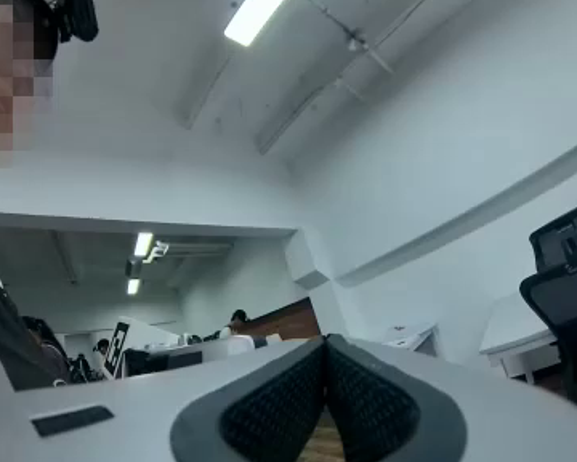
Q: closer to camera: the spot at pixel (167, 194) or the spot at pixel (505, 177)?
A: spot at pixel (505, 177)
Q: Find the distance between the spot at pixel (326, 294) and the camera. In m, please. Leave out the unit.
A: 2.43
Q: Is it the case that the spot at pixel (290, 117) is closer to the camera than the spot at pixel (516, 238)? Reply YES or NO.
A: NO
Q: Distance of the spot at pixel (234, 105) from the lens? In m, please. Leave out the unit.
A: 2.27
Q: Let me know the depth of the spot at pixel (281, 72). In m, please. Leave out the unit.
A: 2.03
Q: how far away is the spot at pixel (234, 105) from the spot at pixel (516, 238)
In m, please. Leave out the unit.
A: 2.74
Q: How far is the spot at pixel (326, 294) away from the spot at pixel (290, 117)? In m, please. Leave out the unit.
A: 1.85
